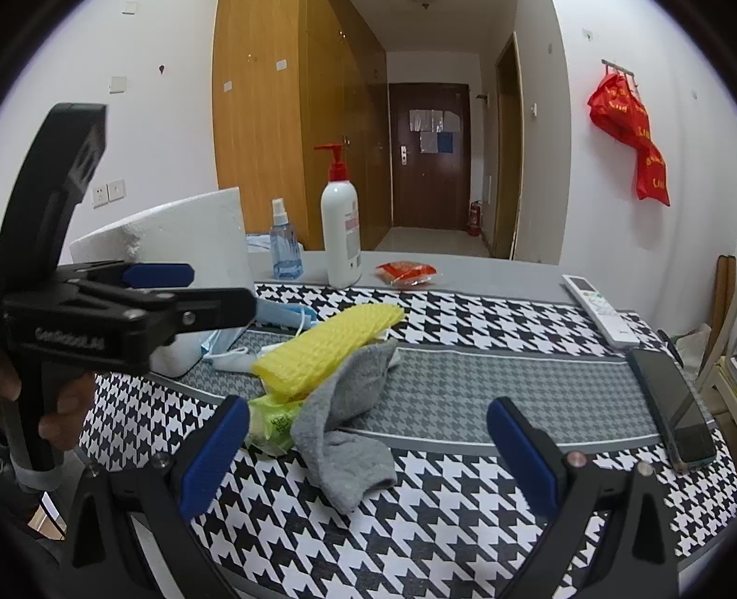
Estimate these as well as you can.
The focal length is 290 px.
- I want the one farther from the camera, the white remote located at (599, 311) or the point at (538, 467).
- The white remote located at (599, 311)
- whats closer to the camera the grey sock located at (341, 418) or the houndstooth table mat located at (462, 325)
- The grey sock
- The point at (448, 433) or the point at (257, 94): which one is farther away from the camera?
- The point at (257, 94)
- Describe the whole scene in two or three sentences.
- A table with a black and white patterned cover holds a pile of soft items, some bottles, a small packet and a couple of handheld devices. Black gripper parts with blue pads reach in from the edges, and a hand is visible at the left. Behind the table are white walls, a tall cabinet, red bags on a hook and a hallway leading to a dark door.
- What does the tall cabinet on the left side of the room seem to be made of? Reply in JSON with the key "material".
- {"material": "wood"}
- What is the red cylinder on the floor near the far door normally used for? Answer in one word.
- Firefighting
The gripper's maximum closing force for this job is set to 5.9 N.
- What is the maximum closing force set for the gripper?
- 5.9 N
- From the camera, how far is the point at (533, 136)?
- 134.4 cm
